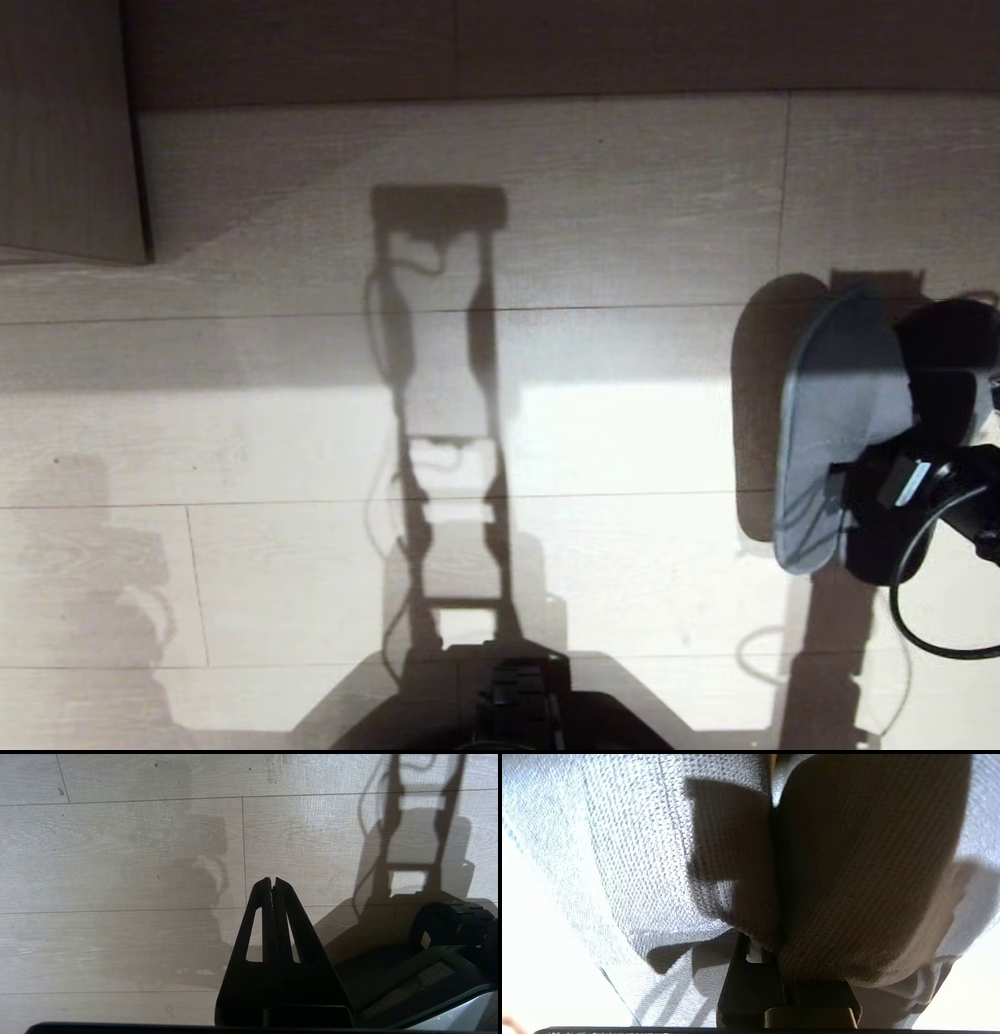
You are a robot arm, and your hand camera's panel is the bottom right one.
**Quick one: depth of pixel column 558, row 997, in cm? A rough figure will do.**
The depth is 26 centimeters.

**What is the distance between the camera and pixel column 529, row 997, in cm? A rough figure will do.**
The camera is 27 centimeters from pixel column 529, row 997.

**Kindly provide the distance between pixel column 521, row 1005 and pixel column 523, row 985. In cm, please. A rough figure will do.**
Roughly 4 centimeters in a straight line.

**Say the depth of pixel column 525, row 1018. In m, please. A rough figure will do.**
Maybe 0.29 meters.

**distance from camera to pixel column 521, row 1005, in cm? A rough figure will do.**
Its depth is about 28 centimeters.

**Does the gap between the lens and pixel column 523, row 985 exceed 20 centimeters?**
Yep

